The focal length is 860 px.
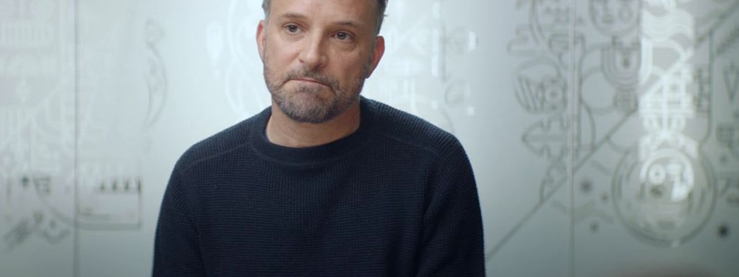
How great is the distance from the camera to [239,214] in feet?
5.13

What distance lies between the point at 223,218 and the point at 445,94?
1.41 meters

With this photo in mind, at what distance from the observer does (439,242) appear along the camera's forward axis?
1.52 m

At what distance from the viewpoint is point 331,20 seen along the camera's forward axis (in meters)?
1.55

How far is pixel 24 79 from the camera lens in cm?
278

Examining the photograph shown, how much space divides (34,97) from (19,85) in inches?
2.5

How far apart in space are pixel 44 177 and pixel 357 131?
5.29 feet

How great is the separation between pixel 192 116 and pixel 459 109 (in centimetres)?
88

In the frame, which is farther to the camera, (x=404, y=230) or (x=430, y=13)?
(x=430, y=13)

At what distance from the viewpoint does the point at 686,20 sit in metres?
2.95

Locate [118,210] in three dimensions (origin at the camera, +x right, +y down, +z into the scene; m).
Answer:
(-0.83, 0.24, 2.82)

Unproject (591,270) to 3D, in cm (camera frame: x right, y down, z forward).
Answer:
(75, 44, 296)

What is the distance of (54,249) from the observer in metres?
2.83

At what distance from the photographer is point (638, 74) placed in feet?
9.64

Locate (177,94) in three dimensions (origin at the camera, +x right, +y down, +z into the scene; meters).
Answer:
(-0.63, -0.14, 2.78)

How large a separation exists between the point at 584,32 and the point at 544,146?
1.32ft

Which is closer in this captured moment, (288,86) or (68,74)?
(288,86)

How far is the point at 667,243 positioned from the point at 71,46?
2.10 metres

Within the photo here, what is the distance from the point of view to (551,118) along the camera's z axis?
2.91 meters

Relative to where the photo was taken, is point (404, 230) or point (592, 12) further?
point (592, 12)

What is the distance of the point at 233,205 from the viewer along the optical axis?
1.57m
